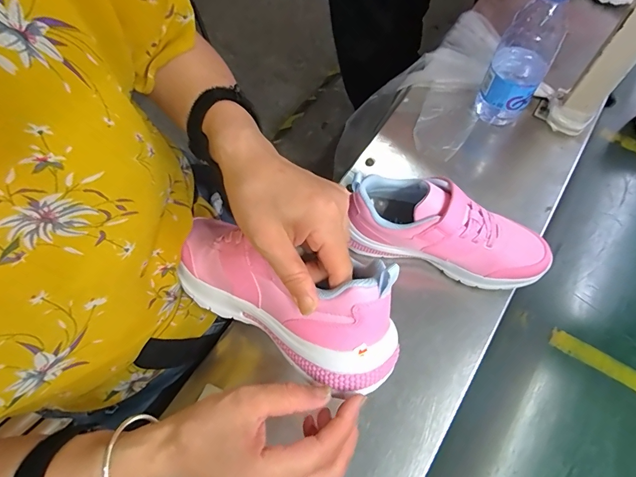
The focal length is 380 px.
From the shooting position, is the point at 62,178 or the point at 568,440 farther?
the point at 568,440

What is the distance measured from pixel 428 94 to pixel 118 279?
20.93 inches

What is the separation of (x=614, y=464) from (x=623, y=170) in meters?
0.42

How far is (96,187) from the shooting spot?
243 millimetres

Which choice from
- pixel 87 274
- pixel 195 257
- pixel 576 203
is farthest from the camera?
pixel 576 203

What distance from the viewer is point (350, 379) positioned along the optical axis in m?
0.28

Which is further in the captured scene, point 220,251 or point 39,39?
point 220,251

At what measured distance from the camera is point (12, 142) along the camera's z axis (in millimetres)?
202

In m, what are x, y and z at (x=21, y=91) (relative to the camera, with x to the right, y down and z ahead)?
(-0.153, -0.076, 0.202)

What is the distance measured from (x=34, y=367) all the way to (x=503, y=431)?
1.478 feet

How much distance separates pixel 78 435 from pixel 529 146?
645mm

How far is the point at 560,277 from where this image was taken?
0.48 meters

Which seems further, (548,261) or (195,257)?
(548,261)

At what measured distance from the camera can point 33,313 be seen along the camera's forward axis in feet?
0.74

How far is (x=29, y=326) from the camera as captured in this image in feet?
0.74

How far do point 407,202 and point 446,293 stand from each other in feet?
0.41

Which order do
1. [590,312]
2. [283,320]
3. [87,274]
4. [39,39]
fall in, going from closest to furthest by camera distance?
1. [39,39]
2. [87,274]
3. [283,320]
4. [590,312]

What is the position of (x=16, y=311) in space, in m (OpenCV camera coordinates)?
(-0.169, 0.041, 0.220)

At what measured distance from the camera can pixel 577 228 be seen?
51.1cm

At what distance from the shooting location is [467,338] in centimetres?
43.8

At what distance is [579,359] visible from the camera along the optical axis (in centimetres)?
44.4

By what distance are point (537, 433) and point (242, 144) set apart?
441 mm

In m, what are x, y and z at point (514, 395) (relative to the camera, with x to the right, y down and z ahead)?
(0.233, 0.185, 0.434)
